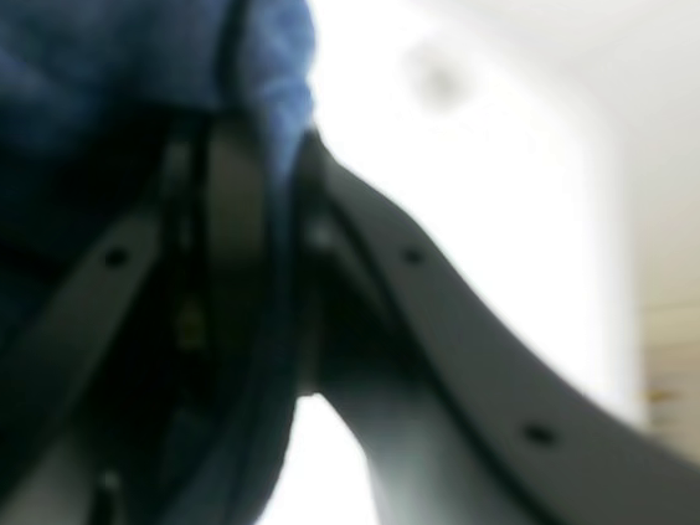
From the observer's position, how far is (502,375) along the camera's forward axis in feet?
0.227

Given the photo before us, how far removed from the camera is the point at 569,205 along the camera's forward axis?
1.915 feet

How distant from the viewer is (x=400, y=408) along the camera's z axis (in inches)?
3.05

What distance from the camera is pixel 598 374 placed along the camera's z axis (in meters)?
0.551

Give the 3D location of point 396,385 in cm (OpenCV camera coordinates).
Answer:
(0.5, 1.3, 7.8)

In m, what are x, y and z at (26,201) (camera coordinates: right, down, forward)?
(-0.060, -0.011, 0.120)

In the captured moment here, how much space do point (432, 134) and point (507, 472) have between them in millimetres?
449

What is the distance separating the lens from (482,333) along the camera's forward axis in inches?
2.97

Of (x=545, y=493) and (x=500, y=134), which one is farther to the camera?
(x=500, y=134)

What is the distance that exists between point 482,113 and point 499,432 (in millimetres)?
502

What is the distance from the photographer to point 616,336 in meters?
0.580

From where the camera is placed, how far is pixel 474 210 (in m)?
0.501

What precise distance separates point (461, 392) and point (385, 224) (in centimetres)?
3.2

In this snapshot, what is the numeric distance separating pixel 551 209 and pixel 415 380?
520 millimetres

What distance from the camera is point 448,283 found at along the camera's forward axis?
0.272 feet

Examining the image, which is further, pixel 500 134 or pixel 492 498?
pixel 500 134

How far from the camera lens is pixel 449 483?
2.68 inches

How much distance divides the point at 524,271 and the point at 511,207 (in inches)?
1.90

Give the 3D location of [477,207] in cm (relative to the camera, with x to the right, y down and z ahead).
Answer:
(8.9, -4.1, 50.4)
